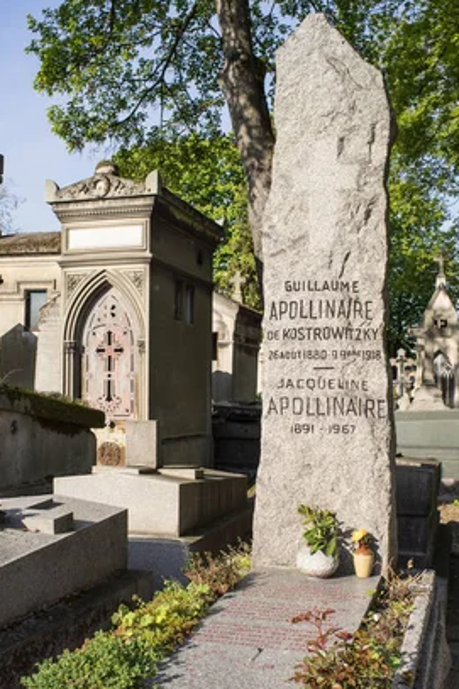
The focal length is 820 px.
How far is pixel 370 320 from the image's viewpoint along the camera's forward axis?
5.73m

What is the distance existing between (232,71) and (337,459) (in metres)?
5.97

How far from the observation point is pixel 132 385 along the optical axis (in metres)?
12.3

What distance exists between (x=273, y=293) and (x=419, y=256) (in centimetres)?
2636

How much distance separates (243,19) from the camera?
10.1m

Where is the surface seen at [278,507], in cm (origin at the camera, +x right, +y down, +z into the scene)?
(35, 116, 580)

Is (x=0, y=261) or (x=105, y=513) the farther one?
(x=0, y=261)

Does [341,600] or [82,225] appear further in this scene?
[82,225]

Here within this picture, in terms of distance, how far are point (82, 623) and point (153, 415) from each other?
7440 mm

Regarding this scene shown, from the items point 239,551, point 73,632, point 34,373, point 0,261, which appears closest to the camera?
point 73,632

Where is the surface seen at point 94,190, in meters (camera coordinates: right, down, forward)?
(-2.05, -2.33, 12.58)

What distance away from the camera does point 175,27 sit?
1354 cm

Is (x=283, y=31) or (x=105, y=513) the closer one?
(x=105, y=513)

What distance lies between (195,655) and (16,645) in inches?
40.0

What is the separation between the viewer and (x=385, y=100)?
5902 millimetres

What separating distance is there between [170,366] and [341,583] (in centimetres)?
783

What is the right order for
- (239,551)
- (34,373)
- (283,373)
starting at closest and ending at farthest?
(283,373) < (239,551) < (34,373)

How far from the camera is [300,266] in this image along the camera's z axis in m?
5.92

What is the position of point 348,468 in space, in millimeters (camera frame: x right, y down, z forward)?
(829, 864, 5672)

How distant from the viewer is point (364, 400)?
5693 millimetres

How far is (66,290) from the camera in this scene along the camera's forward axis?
41.8 ft

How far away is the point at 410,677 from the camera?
3.58 meters

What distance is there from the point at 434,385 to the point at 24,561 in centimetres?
1766
